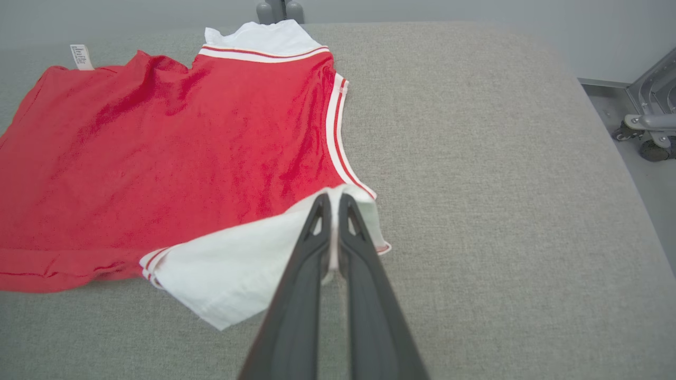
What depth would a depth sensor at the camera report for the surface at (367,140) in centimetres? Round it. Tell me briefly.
That's 26 centimetres.
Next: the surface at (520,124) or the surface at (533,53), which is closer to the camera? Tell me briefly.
Pretty sure it's the surface at (520,124).
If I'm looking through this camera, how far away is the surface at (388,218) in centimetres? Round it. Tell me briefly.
Somewhere near 23 centimetres.
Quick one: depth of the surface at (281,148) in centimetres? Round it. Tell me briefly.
It's 26 centimetres away.
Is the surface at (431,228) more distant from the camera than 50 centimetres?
No
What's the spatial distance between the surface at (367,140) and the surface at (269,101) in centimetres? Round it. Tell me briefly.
My estimate is 11 centimetres.
